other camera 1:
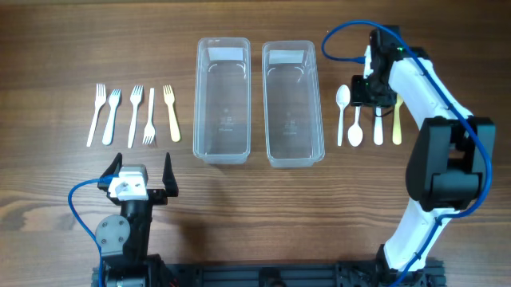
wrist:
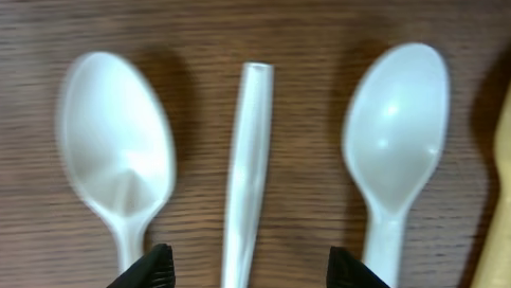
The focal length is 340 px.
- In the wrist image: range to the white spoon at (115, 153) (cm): 11
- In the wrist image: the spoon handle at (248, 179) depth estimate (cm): 13
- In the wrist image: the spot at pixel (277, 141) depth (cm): 12
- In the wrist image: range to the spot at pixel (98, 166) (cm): 12
